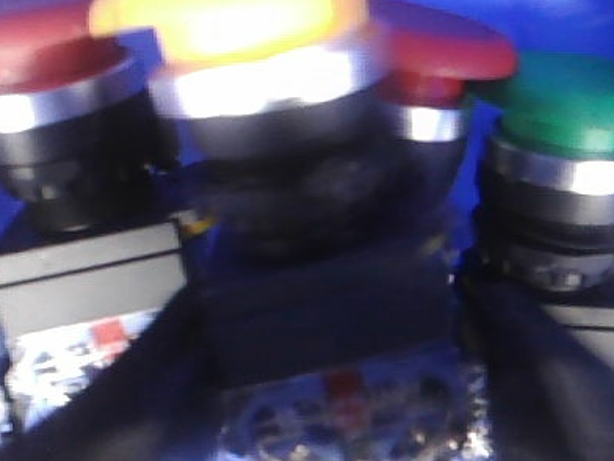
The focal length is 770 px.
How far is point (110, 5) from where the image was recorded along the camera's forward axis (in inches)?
4.53

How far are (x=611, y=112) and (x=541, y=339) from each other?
1.65 inches

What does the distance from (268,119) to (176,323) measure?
31mm

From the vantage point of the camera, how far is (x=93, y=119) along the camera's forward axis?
0.396 ft

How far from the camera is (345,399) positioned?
11.2 centimetres

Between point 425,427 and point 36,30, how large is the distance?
8.1 centimetres

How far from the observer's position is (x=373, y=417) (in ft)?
0.370

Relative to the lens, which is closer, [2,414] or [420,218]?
[420,218]

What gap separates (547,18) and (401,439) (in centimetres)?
8.3

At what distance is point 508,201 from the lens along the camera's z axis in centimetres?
13.2

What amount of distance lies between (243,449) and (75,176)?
1.94 inches

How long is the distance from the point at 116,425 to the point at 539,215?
0.079 m

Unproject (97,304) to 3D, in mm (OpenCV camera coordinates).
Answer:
(-34, 12, 130)

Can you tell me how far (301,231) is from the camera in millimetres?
107

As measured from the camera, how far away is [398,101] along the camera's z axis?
119 millimetres

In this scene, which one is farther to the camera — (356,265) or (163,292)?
(163,292)

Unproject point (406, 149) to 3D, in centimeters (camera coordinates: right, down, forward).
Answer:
(1.6, -1.3, 12.0)

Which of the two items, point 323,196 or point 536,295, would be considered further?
point 536,295

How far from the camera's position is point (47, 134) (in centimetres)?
11.9

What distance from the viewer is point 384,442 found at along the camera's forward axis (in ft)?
0.375

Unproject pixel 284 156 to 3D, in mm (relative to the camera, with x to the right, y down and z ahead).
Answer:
(-3, -10, 103)
